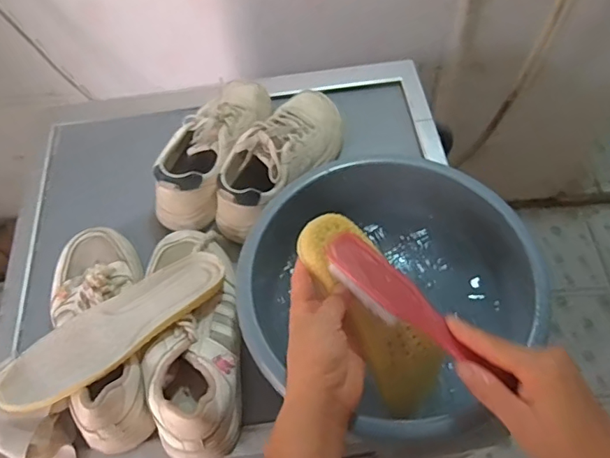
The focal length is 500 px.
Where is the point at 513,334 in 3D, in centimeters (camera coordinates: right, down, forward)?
(22.1, 11.3, 53.4)

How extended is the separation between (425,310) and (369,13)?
77.4cm

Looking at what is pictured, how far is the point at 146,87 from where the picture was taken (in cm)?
111.6

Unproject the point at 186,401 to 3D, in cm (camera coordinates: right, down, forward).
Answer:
(-12.2, 17.7, 51.4)

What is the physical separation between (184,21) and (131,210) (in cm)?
47.2

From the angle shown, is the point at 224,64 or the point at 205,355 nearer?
the point at 205,355

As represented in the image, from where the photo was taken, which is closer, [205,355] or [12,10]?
[205,355]

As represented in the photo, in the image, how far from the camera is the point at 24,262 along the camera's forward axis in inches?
25.65

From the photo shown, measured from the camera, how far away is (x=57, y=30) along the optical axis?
101.6cm

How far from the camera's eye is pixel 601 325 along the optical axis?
140.3cm

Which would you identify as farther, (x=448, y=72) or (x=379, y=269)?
(x=448, y=72)

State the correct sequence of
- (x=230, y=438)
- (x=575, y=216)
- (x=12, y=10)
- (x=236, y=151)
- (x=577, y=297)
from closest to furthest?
(x=230, y=438), (x=236, y=151), (x=12, y=10), (x=577, y=297), (x=575, y=216)

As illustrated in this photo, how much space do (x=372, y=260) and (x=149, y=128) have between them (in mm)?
491

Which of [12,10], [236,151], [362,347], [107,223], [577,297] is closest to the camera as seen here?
[362,347]

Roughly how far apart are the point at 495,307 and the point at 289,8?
734mm

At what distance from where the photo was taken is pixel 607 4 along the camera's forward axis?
1156 millimetres

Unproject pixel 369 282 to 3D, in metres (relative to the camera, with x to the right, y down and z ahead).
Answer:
(0.054, 0.045, 0.418)

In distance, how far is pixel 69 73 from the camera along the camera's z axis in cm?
107.0

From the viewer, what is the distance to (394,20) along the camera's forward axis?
1011 millimetres

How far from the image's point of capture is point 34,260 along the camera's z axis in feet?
2.154

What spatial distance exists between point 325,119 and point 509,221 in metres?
0.288

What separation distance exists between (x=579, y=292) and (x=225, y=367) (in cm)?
128.9

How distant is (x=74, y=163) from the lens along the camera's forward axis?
2.382 feet
